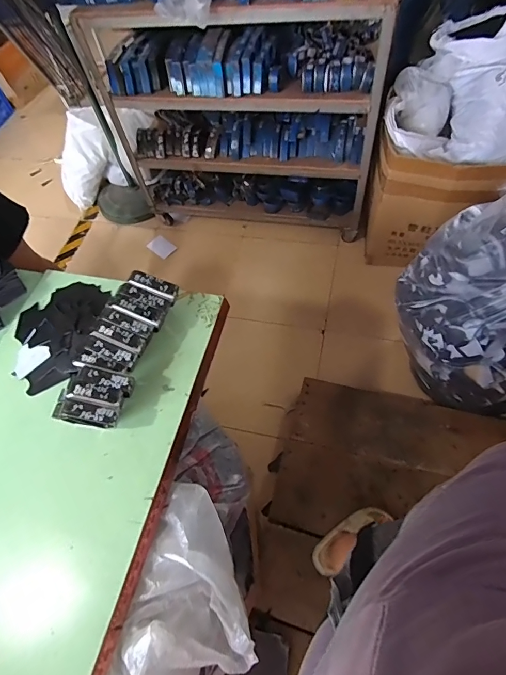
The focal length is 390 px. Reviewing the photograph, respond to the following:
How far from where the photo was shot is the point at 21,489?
788 mm

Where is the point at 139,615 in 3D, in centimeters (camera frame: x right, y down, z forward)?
(-19.6, 47.8, 69.5)

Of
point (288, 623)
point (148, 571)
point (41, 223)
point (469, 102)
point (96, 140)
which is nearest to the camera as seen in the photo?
point (148, 571)

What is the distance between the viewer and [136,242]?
206.9 centimetres

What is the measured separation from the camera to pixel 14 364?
920 mm

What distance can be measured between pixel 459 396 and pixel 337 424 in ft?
1.346

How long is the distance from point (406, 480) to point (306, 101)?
134.5cm

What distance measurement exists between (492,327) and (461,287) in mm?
157

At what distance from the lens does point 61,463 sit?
80.7 cm

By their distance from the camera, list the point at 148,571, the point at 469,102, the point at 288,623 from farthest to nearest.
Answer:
the point at 469,102 → the point at 288,623 → the point at 148,571

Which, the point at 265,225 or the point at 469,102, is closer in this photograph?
the point at 469,102

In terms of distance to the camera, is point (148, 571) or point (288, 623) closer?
point (148, 571)

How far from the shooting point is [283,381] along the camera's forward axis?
178.0cm

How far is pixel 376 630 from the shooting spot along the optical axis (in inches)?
6.10

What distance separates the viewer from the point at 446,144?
53.96 inches

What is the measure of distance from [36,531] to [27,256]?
105.0 cm

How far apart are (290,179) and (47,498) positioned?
1553 millimetres

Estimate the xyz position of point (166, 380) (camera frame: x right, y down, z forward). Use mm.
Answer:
(-193, 93, 868)

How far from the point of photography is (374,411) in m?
1.375

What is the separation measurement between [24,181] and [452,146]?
2409mm

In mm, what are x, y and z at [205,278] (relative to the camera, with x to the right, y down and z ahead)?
(-247, -308, 1979)

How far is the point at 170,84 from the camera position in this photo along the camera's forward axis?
56.30 inches

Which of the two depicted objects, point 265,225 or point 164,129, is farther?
point 265,225
